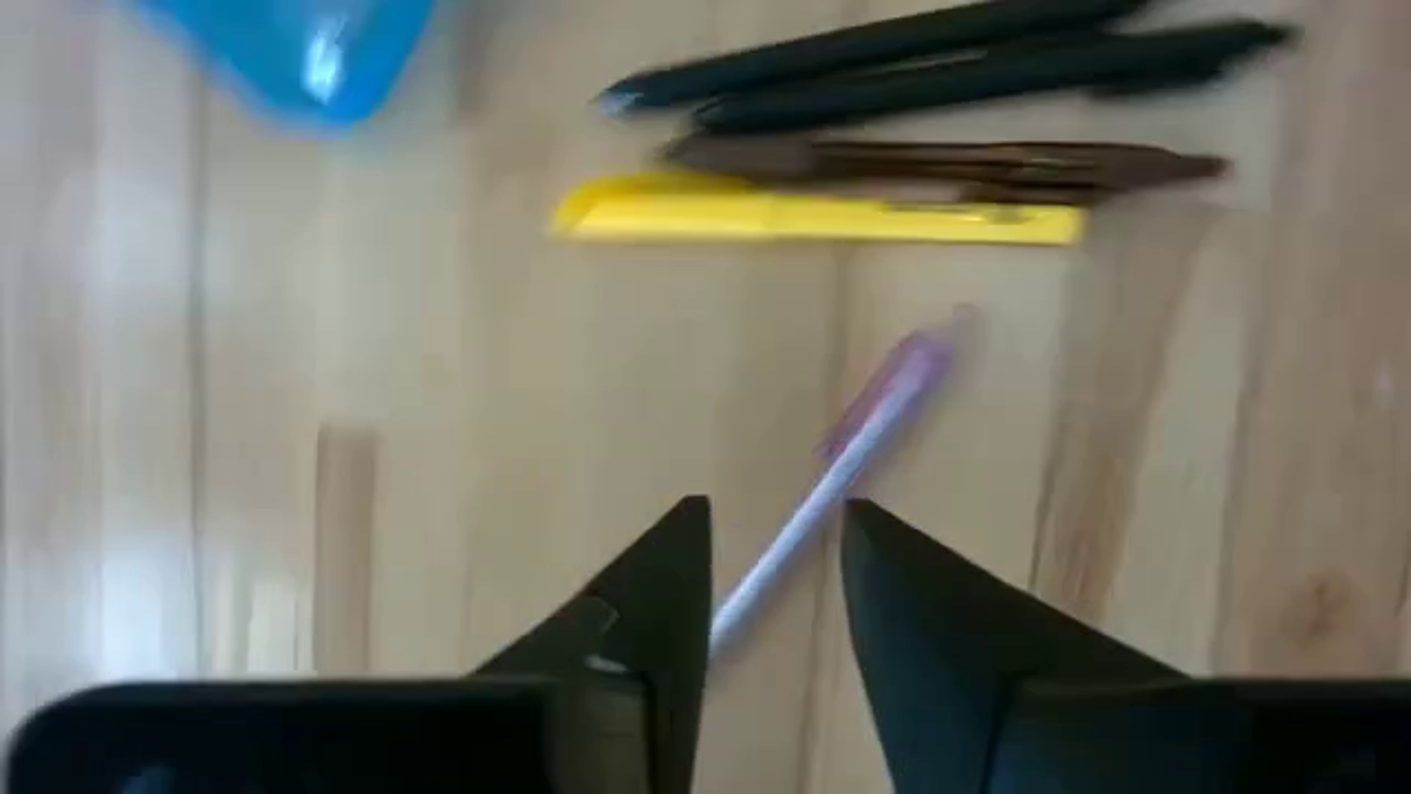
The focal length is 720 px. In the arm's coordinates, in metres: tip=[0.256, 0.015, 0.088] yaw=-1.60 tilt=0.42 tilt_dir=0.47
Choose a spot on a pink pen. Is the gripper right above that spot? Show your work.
Pink pen: at (849, 451)
Spot straight below the gripper: (818, 477)
Offset right in the image ≈ 0.009 m
Offset up in the image ≈ 0.008 m
Image right, in the arm's axes = (cos(yaw), sin(yaw)) = (cos(-1.60), sin(-1.60)) = (-0.029, -1.000)
Image up, in the arm's axes = (-sin(yaw), cos(yaw)) = (1.000, -0.029)
Move = offset right × image right + offset up × image up = 0.009 × (-0.029, -1.000) + 0.008 × (1.000, -0.029) = (0.008, -0.009) m
Target = tip + move = (0.256, 0.015) + (0.008, -0.009) = (0.264, 0.006) m
Length of the move = √(0.008² + (-0.009)²) = 0.012 m
Lined up (within 0.02 m)? 0.012 < 0.02, so yes
